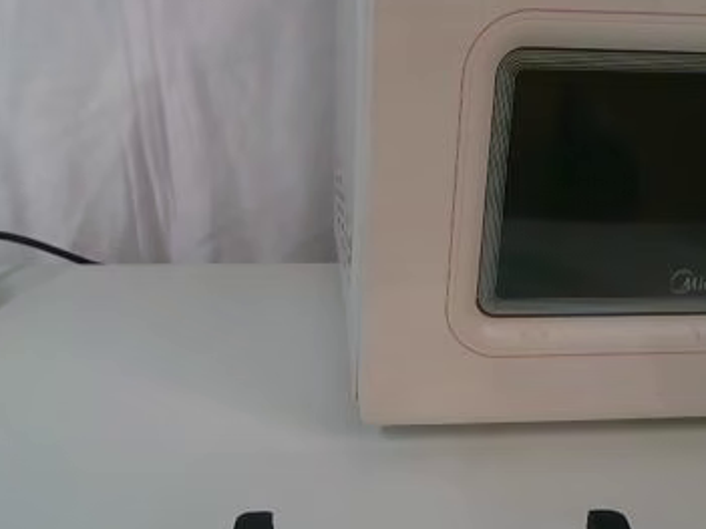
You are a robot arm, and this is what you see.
A string stretched from pixel (614,220) to pixel (322,495) would measure 188mm.
Going straight from pixel (465,3) to pixel (682,435) covers 252mm.
As the crow flies, pixel (648,252) to pixel (344,459) is 180mm.
The image puts pixel (465,3) at a depth of 320mm.
The image puts pixel (664,49) at a depth of 334mm.
